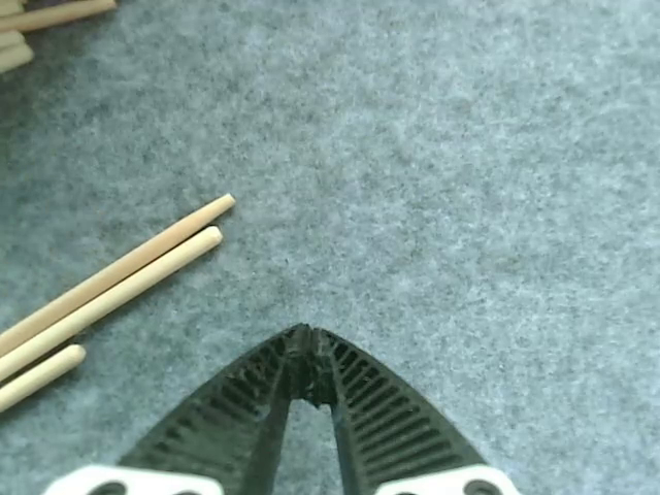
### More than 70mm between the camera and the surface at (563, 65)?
Yes.

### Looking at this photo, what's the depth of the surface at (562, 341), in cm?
It's roughly 13.7cm from the lens.

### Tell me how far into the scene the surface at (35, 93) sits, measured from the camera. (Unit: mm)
I'd estimate 151mm.

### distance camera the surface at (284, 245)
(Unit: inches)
About 5.6in from the camera.

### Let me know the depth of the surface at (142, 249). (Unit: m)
0.138m, roughly.

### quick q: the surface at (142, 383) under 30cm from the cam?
Yes.

